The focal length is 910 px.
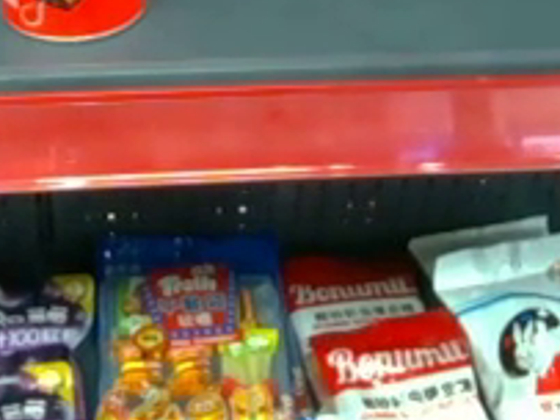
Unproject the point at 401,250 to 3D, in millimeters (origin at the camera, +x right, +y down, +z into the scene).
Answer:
(109, 37, 854)

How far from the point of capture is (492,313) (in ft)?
2.486

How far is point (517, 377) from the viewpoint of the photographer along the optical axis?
0.733 m

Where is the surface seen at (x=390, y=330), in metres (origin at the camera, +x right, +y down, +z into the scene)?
(0.087, 0.098, 0.752)

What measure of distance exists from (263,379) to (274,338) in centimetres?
4.2

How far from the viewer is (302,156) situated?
38.0 cm

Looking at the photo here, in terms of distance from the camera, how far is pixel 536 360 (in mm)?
739

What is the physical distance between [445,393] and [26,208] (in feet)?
1.236

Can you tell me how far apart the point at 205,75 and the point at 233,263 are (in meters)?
0.444

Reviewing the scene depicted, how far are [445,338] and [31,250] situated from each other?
36.0cm

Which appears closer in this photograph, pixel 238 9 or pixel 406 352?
pixel 238 9

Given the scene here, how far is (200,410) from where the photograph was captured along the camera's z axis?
0.680m

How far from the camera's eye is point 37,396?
0.685m

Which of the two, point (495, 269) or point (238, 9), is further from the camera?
point (495, 269)

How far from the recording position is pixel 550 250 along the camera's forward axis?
0.819 m

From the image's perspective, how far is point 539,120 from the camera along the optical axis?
15.66 inches

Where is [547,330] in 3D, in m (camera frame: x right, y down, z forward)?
(0.210, 0.096, 0.754)

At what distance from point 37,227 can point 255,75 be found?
0.463m

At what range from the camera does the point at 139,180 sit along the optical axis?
1.200 feet

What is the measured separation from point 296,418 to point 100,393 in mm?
150
